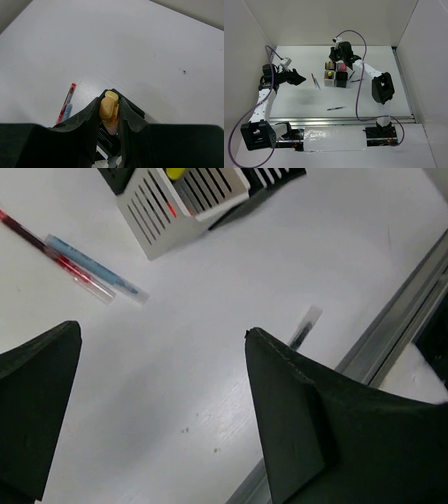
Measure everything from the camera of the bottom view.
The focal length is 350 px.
<question>quick check: the white cup located at (184, 188) left or right of the tool tip
Reply in plain English.</question>
<answer>Looks like right.</answer>
<question>Is 500 millimetres more than the distance from the fingertips to the blue pen located at (96, 268)?</question>
<answer>Yes.</answer>
<question>Tell me which way, left or right, the TCP should go for the red pen located at (40, 245). Reply in plain English.</question>
<answer>From what I can see, left.</answer>
<question>The red pen located at (40, 245) — how far ahead of the fingertips along the approach axis (millimeters)? Reply in plain English.</question>
<answer>Around 170 millimetres forward.</answer>
<question>Along the gripper's pointing direction, how far is the fingertip plane from the white cup located at (184, 188) (millimeters)? Reply in plain English.</question>
<answer>271 millimetres from the fingertips.</answer>
